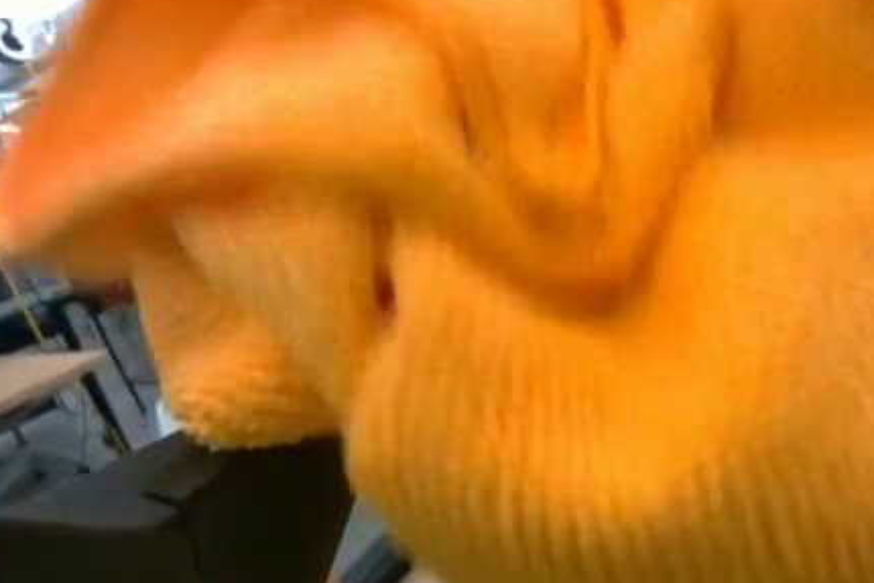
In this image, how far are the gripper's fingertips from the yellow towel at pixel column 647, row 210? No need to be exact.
around 5 cm

